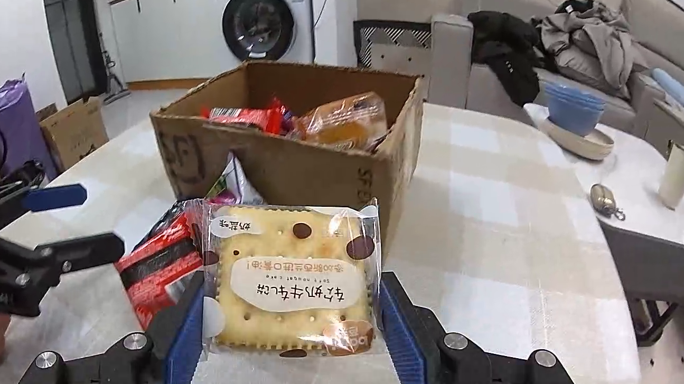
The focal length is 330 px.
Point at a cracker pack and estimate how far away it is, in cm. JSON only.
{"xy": [292, 277], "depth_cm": 11.3}
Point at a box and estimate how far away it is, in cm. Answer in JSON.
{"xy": [75, 132], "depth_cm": 140.8}
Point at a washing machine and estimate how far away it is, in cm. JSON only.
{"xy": [263, 1], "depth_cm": 181.4}
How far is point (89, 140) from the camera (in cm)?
150.5
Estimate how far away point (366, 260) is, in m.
0.12
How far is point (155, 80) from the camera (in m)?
2.59
